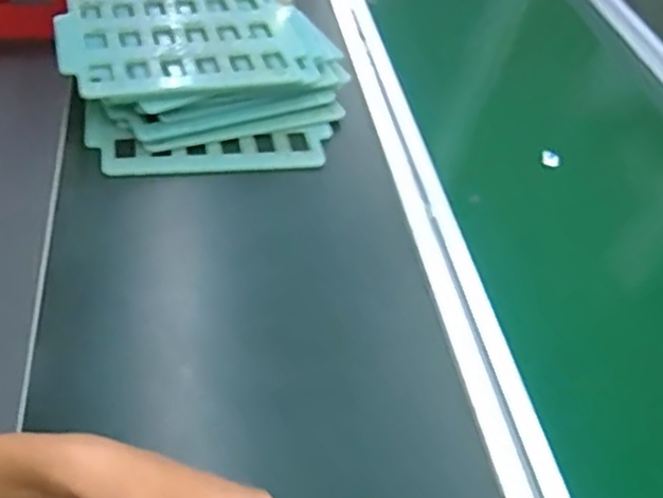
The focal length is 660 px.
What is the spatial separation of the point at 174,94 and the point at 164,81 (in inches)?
0.57

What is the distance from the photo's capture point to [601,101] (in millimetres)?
1315

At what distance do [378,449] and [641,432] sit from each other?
27.85 inches

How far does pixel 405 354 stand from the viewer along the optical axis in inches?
23.50

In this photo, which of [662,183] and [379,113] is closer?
[379,113]

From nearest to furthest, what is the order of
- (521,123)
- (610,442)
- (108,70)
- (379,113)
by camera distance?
(108,70), (379,113), (610,442), (521,123)

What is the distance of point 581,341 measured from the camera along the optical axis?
125.3 centimetres

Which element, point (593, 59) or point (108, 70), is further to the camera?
point (593, 59)

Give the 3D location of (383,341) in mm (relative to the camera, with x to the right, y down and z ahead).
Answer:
(45, 85, 608)

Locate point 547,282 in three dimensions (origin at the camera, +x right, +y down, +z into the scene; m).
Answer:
(0.404, 0.068, 1.330)

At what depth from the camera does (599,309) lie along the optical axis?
1.256 meters

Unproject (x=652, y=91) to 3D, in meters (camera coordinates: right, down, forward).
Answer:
(0.548, -0.268, 1.259)

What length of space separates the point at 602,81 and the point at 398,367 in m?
0.928

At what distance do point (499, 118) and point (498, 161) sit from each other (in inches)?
3.57

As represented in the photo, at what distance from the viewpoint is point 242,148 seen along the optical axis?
61.7cm

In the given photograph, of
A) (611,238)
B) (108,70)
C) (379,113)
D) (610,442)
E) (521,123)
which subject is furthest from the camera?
(521,123)

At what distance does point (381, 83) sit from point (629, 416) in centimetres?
75.7

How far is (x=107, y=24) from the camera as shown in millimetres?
635

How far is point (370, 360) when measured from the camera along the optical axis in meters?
0.611

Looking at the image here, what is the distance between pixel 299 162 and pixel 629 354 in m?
0.829

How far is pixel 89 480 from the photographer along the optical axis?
0.299 meters

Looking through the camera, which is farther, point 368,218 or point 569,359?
point 569,359

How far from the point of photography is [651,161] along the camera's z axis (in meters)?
1.254
